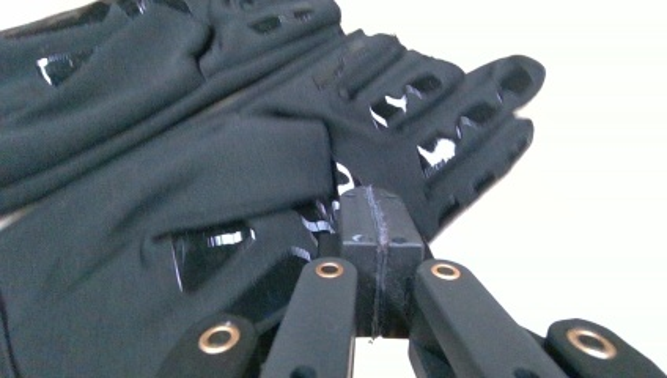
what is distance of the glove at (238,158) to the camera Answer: About 11.4 centimetres.
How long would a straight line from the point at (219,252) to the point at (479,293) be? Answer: About 6.9 centimetres.
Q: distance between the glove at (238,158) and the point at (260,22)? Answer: About 8.3 centimetres.
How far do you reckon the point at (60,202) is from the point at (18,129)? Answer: About 5.0 centimetres.
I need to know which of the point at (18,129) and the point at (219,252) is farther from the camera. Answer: The point at (18,129).
